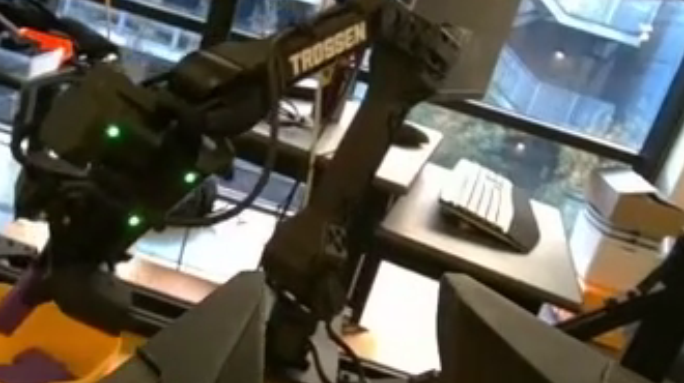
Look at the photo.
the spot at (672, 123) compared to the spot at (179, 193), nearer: the spot at (179, 193)
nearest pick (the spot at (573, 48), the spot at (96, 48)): the spot at (96, 48)
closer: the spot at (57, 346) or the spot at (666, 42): the spot at (57, 346)
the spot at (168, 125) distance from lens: 0.51 meters
